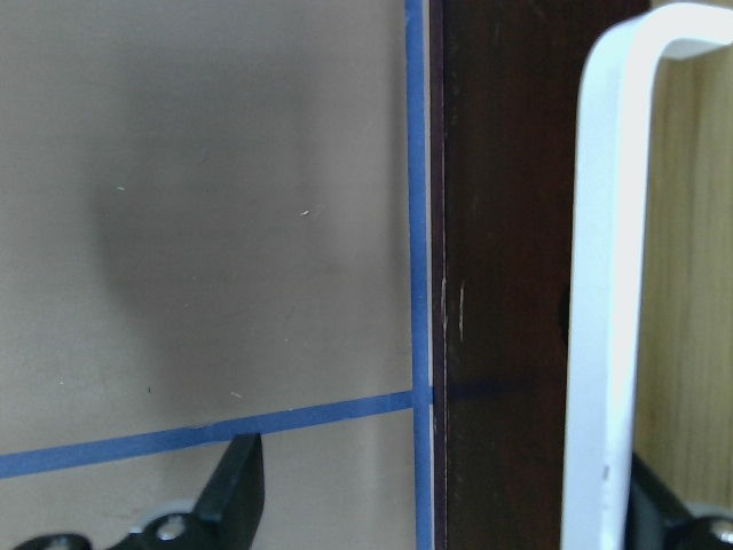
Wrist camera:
* **greater camera distance (pixel (444, 180), pixel (701, 290)):** pixel (444, 180)
* **less depth (pixel (542, 42) vs pixel (655, 527)):** pixel (655, 527)
* **pixel (329, 83) distance from pixel (655, 527) (centimetres):** 21.9
* **distance camera to pixel (141, 405) (centimetres):** 24.2
* **pixel (218, 115) distance from viewpoint (centimetres):** 23.9
* **pixel (218, 115)–pixel (542, 42) distance (centimetres):** 13.9
